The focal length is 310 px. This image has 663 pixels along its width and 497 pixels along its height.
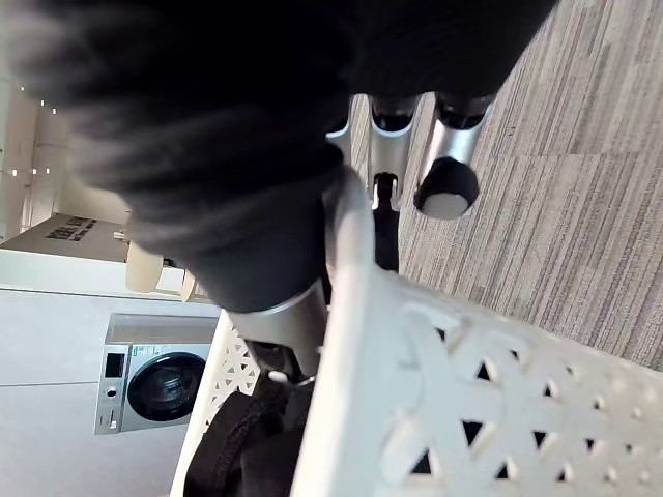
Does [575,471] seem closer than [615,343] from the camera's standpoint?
Yes

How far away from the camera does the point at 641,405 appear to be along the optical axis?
0.082 m

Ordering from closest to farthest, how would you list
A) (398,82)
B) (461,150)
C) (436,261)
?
1. (398,82)
2. (461,150)
3. (436,261)

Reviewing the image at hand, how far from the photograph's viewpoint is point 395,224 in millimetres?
143

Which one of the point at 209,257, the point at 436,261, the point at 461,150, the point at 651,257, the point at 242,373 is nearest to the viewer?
the point at 209,257

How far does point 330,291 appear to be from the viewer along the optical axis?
0.233ft

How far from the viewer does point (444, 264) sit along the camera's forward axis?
2.954ft

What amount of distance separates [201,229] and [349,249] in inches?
1.19

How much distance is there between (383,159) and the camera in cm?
13.8

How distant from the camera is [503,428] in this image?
0.066m

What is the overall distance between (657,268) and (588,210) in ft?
0.507

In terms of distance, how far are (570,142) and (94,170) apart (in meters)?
0.862

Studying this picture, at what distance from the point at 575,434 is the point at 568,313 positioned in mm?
727

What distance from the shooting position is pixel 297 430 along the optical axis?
0.124 m

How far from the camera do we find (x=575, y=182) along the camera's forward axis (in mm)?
646

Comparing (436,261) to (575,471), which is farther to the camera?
(436,261)

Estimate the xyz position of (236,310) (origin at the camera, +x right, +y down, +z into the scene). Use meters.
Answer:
(-0.017, 0.010, 0.063)

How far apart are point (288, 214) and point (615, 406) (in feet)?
0.329

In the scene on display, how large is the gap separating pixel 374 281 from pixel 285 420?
9.8 cm

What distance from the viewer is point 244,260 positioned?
0.054 meters

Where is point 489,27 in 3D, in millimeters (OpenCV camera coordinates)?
(33, -46, 61)

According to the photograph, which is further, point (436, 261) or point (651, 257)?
point (436, 261)

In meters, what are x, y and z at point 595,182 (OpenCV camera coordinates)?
(0.545, -0.153, 0.616)
